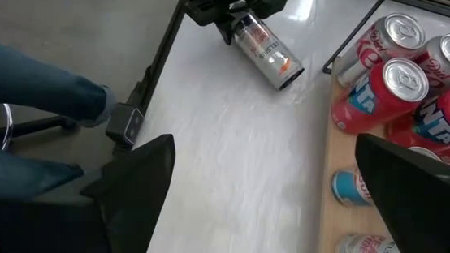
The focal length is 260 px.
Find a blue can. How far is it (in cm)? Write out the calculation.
Pixel: (351, 193)
Edges: (340, 169), (356, 205)
Size in the image = √((356 − 340)² + (205 − 169)²) = 39 px
True size ≈ 4.6 cm
Depth = focal length × true size / size in the image = 260 × 4.6 / 39 = 30.7 cm
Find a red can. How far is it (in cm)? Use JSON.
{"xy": [389, 91], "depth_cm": 27.8}
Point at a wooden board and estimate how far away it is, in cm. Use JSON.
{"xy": [343, 220], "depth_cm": 33.7}
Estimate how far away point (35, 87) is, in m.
0.660
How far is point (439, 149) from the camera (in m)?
0.328
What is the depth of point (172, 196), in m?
0.359
